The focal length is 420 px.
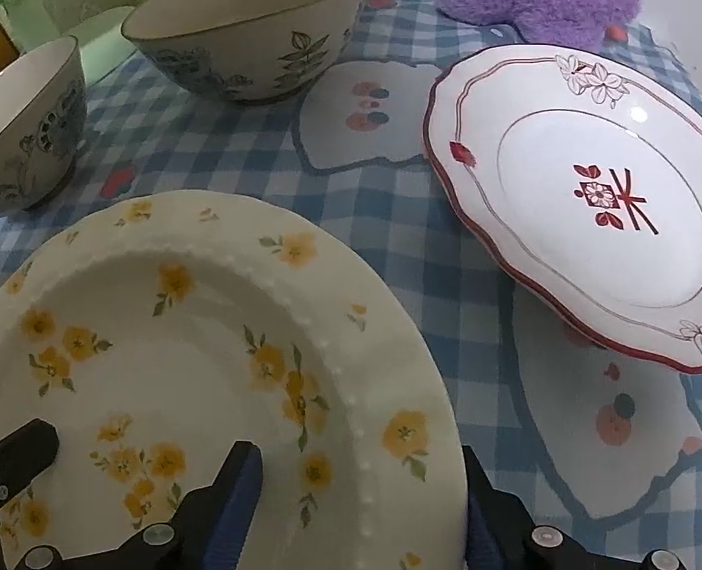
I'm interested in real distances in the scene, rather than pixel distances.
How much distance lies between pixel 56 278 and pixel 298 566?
13.1 cm

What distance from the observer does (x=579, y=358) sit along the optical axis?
0.13 metres

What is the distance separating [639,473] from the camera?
11.1 cm

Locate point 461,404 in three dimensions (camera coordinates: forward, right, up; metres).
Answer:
(0.130, 0.036, -0.038)

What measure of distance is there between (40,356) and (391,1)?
32.2 centimetres

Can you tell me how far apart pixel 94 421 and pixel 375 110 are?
18.8cm

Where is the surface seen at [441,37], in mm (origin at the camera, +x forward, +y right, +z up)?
(237, 58, 165)

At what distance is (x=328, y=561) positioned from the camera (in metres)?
0.09

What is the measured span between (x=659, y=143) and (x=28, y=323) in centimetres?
30.5

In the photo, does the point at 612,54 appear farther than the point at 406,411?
Yes

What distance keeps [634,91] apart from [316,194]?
0.594ft

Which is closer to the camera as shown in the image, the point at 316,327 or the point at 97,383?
the point at 316,327

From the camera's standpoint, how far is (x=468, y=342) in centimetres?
14.0

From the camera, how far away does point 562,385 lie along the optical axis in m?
0.13

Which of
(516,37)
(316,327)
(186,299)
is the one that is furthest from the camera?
(516,37)

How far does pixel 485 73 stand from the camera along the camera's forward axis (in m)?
0.17

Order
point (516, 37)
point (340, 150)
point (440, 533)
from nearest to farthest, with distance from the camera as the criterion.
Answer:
1. point (440, 533)
2. point (340, 150)
3. point (516, 37)

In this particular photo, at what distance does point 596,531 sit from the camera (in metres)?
0.10

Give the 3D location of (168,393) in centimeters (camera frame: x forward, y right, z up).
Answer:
(13.0, -6.3, -3.5)

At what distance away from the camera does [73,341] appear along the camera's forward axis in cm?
13.5

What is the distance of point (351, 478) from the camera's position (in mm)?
94

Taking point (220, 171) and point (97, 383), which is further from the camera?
point (220, 171)

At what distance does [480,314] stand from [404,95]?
12.8cm
